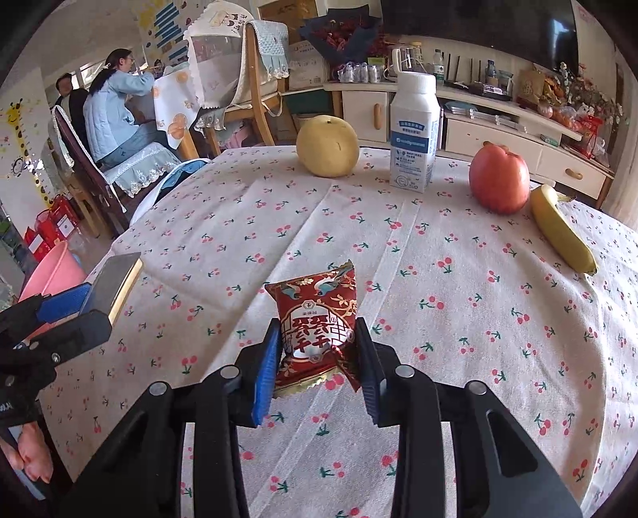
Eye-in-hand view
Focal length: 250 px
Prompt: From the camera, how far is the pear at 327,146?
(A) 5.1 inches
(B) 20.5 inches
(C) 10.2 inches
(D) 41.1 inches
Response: C

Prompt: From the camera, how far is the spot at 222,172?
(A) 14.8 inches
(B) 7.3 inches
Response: A

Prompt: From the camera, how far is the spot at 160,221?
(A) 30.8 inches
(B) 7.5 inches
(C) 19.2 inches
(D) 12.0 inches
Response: D

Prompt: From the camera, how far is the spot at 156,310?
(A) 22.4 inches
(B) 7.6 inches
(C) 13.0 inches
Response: B

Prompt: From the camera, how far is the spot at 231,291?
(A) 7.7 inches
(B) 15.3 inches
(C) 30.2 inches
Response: A

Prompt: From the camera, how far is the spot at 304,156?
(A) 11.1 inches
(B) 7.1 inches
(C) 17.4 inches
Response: A

